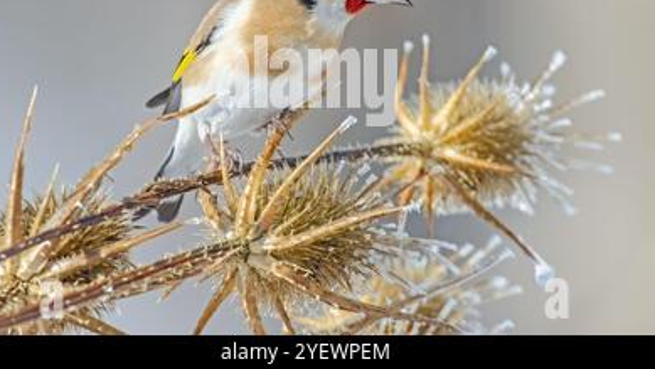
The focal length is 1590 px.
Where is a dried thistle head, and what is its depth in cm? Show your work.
Position in the image: (485, 144)
Edges: (396, 130), (603, 167)
Apparent size = √((603 − 396)² + (167 − 130)²) = 210 px
Physical size ≈ 7.0 cm
Distance from the camera = focal length × physical size ÷ apparent size = 1590 × 7.0 ÷ 210 = 53.0 cm
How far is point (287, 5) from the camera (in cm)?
71.0
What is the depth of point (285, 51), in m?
0.694
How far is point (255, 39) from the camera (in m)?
0.695
